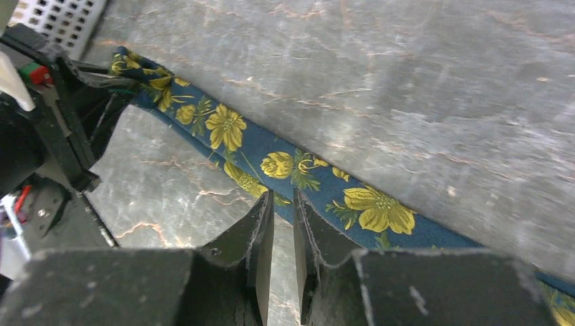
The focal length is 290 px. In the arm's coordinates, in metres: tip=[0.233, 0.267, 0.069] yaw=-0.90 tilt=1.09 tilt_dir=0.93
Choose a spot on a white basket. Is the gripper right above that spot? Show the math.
White basket: pixel (60, 18)
Going straight down, the gripper lands at: (322, 199)
Error right in the picture ≈ -0.274 m
Error up in the picture ≈ 0.191 m
Picture right, in the arm's axes = (cos(yaw), sin(yaw)) = (cos(-0.90), sin(-0.90)) = (0.622, -0.783)
Picture up, in the arm's axes = (-sin(yaw), cos(yaw)) = (0.783, 0.622)
Move = error right × picture right + error up × picture up = -0.274 × (0.622, -0.783) + 0.191 × (0.783, 0.622) = (-0.021, 0.333) m
Goal = tip + move = (0.233, 0.267) + (-0.021, 0.333) = (0.212, 0.600) m
Distance to move = √((-0.021)² + 0.333²) = 0.334 m
Lined up (within 0.02 m)? 0.334 ≥ 0.02, so no
